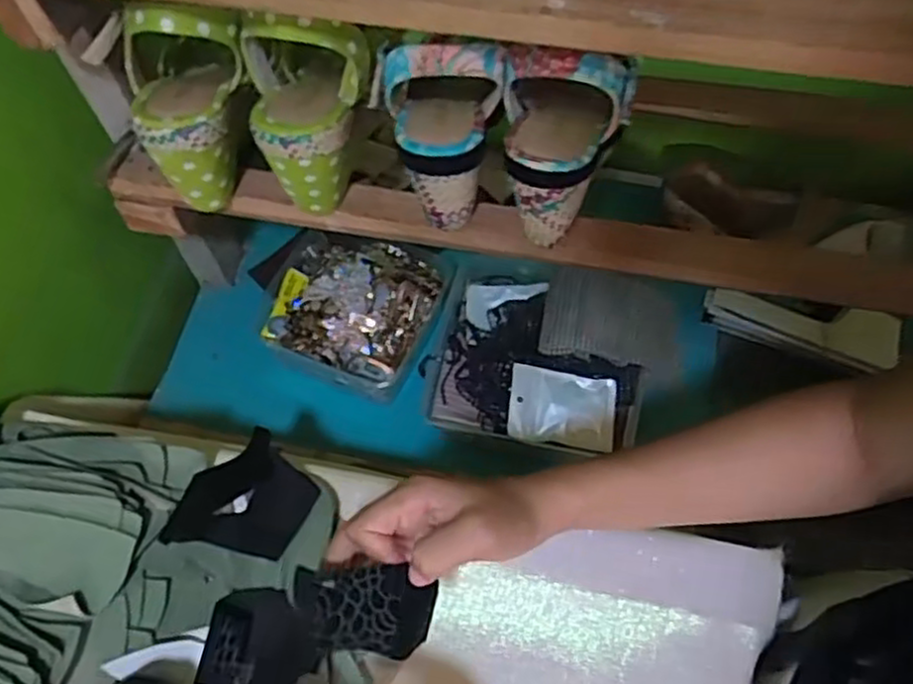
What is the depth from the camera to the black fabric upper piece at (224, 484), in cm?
54.5
